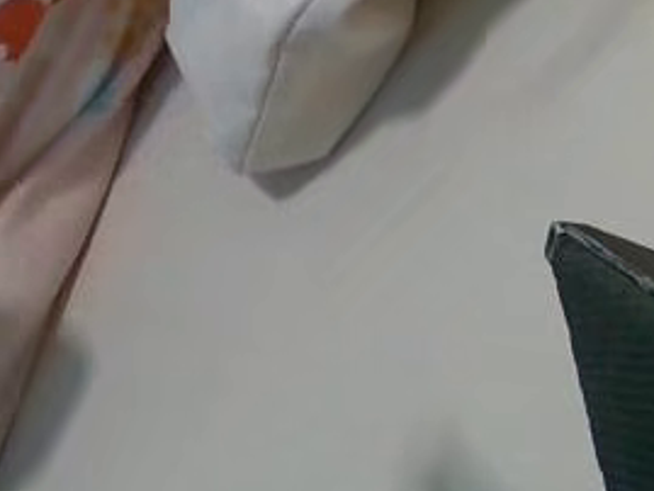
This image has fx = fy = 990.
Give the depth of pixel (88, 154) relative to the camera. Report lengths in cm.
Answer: It's 32.8 centimetres away.
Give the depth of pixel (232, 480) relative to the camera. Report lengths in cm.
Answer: It's 27.6 centimetres away.
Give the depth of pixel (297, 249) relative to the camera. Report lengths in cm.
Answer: It's 28.6 centimetres away.
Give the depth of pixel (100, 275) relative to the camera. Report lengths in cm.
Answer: It's 35.1 centimetres away.
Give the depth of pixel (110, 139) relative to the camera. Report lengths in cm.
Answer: It's 33.7 centimetres away.
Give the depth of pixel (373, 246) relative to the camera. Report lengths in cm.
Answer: It's 26.6 centimetres away.
